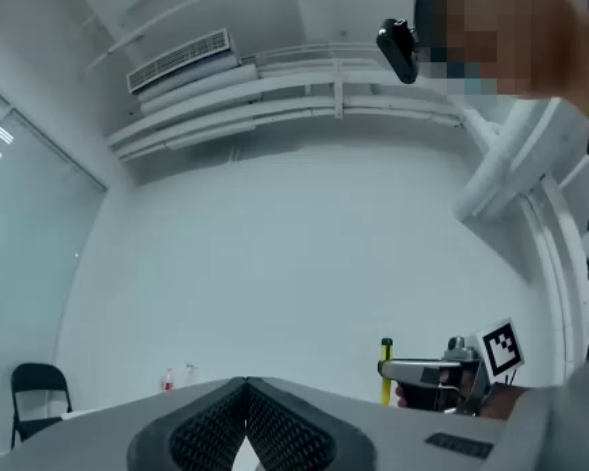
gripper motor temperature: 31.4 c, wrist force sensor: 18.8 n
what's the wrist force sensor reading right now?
the wrist force sensor reads 18.8 n.

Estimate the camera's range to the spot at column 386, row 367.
~0.244 m

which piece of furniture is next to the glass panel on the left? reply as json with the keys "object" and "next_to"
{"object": "black chair", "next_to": "glass panel"}

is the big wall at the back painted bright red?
no, it's a pale white

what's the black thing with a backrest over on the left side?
a folding chair

